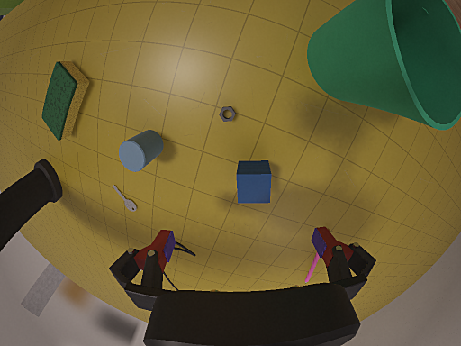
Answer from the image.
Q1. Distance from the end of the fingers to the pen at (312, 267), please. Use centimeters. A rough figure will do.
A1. It measures 19 centimeters.

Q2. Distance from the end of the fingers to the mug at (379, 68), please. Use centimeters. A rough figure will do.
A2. It measures 13 centimeters.

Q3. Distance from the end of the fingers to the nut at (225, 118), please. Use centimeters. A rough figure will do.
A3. It measures 10 centimeters.

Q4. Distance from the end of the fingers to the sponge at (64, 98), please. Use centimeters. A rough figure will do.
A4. It measures 25 centimeters.

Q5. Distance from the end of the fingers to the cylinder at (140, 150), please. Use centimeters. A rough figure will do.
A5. It measures 11 centimeters.

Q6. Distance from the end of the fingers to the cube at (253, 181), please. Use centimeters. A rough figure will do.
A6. It measures 5 centimeters.

